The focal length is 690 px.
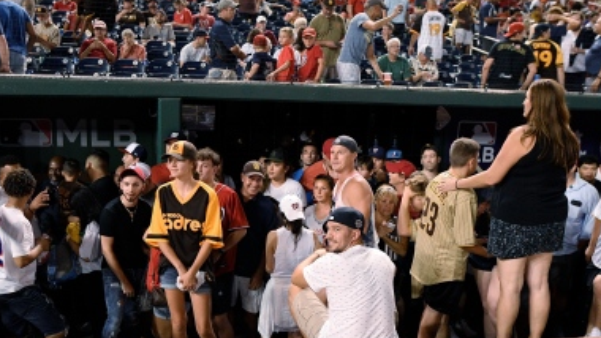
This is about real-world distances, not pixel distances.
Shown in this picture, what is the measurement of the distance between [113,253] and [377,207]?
6.24 ft

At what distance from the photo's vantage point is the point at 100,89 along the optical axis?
649cm

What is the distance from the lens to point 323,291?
329 cm

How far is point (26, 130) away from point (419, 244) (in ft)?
16.0

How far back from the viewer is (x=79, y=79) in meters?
6.45

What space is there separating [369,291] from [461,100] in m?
4.67

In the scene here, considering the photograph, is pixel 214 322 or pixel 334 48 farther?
pixel 334 48

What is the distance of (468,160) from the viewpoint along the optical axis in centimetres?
387

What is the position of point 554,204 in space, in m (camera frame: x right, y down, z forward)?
(1.28, 0.18, 3.49)

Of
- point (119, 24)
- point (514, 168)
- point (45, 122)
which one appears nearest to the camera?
point (514, 168)

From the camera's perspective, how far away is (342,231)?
3.03m

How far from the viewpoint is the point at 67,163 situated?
582 centimetres

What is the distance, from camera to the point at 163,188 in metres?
4.23

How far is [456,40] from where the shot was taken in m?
10.2

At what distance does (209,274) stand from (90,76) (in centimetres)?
316

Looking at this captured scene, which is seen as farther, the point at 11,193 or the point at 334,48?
the point at 334,48

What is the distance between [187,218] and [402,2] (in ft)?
25.3

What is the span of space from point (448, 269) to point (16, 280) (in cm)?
262

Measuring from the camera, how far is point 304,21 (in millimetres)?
8433

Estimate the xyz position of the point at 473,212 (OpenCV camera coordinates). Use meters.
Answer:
(1.03, 0.26, 4.08)

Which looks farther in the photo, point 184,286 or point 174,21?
point 174,21

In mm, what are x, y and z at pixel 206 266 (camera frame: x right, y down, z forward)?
(-582, 602, 4260)

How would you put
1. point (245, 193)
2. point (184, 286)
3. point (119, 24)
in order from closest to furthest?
point (184, 286) < point (245, 193) < point (119, 24)
